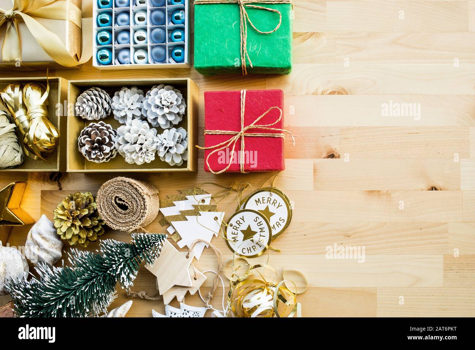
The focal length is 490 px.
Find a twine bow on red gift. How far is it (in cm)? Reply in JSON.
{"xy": [243, 136], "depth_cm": 67.9}
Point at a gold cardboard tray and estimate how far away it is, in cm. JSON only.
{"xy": [119, 160], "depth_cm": 73.2}
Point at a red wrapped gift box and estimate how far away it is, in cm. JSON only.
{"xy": [232, 122], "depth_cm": 68.5}
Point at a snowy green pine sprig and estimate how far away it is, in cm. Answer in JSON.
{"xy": [85, 279], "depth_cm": 66.8}
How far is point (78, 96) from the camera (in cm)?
71.9
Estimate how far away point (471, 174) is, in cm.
72.7
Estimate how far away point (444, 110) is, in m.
0.73
